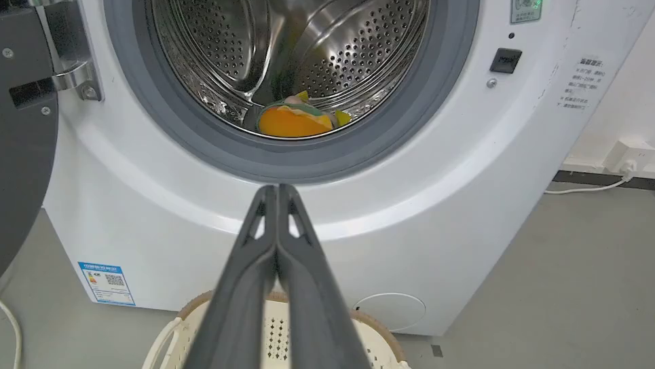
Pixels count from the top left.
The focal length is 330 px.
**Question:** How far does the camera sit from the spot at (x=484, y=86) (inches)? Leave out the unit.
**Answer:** 13.4

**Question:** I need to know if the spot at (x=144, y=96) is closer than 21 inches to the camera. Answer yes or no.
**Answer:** Yes

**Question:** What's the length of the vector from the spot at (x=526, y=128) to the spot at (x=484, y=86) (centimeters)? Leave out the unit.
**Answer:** 5.9

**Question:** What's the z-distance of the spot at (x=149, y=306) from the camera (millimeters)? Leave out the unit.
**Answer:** 532

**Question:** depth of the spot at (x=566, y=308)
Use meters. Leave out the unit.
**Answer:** 0.722

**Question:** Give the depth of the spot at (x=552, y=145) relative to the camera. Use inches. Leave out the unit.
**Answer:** 14.2

